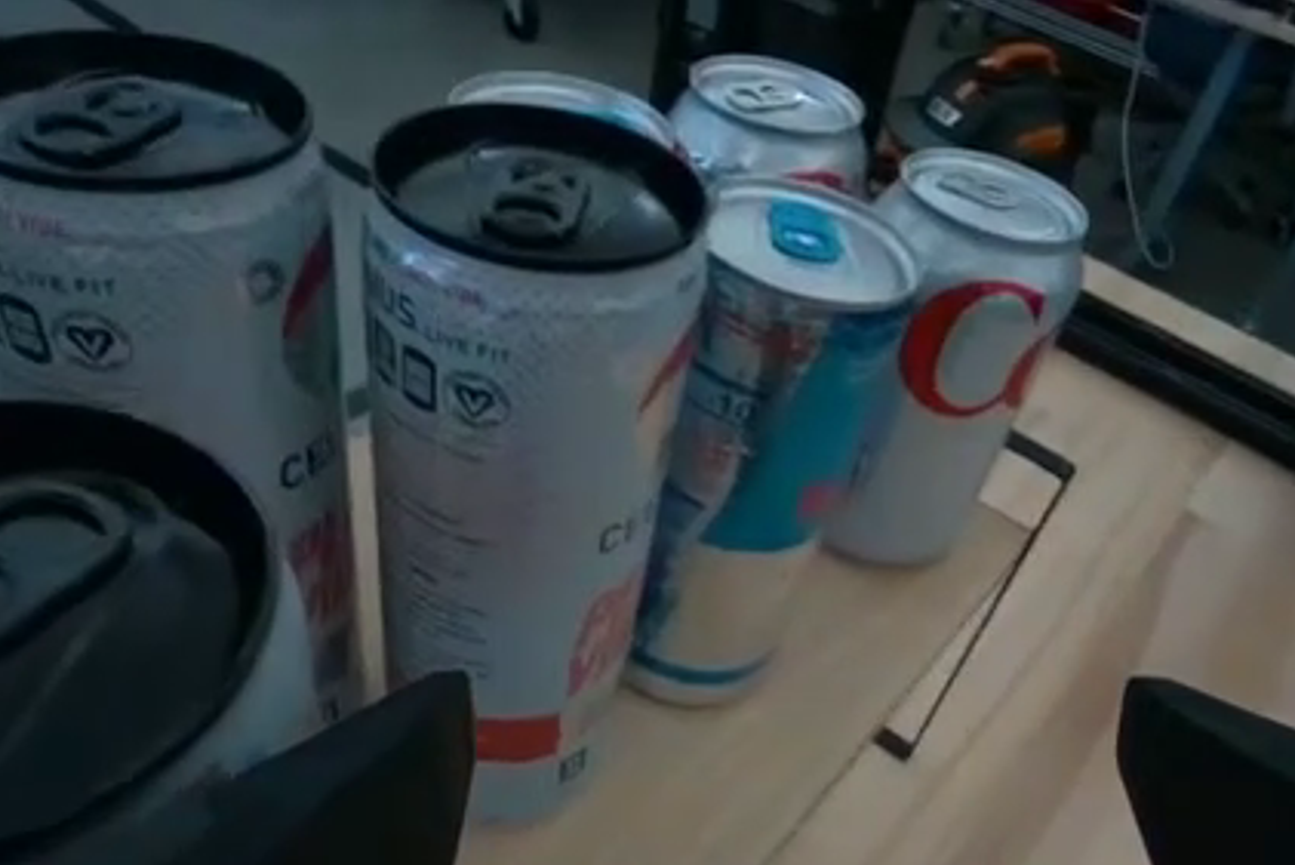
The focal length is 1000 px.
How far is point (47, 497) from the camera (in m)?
0.09
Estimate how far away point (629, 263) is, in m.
0.15
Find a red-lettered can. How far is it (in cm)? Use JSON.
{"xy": [767, 118], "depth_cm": 28.5}
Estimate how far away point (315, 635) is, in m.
0.21
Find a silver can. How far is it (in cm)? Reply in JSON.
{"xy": [985, 220], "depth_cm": 26.5}
